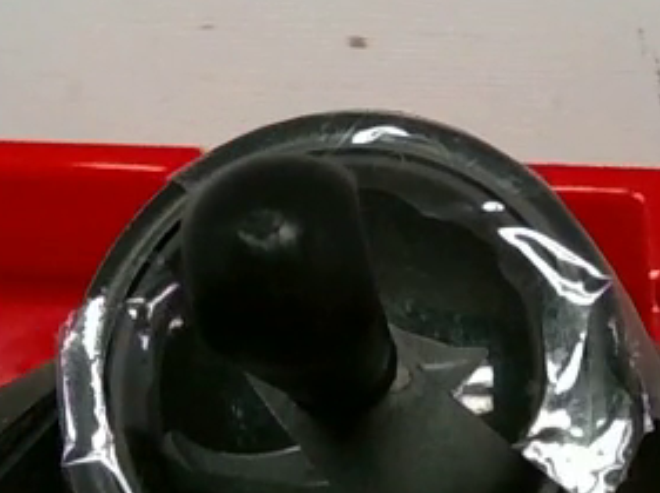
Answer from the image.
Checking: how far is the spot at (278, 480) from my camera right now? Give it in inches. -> Close to 3.8 inches.
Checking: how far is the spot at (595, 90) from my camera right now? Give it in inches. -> Close to 12.7 inches.
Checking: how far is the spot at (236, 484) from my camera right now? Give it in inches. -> Close to 3.9 inches.
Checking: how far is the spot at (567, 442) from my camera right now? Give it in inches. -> Close to 3.7 inches.
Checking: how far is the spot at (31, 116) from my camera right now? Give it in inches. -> Close to 13.0 inches.
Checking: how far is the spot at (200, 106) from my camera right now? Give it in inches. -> Close to 12.9 inches.
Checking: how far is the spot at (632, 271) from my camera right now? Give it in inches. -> Its depth is about 8.7 inches.
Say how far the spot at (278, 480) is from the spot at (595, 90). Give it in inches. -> It's about 10.2 inches.
